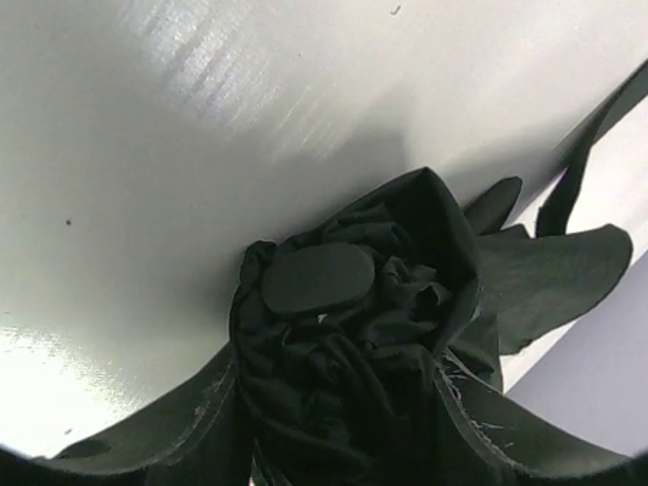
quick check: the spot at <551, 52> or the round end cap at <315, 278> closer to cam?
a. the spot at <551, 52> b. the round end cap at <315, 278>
b
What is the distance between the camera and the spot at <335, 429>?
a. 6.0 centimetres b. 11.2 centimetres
b
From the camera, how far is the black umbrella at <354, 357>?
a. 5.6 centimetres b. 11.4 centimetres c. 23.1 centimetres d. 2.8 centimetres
b
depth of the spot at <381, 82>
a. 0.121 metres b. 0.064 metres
a
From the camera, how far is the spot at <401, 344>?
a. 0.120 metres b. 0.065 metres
a
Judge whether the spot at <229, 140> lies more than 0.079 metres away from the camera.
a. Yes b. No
a
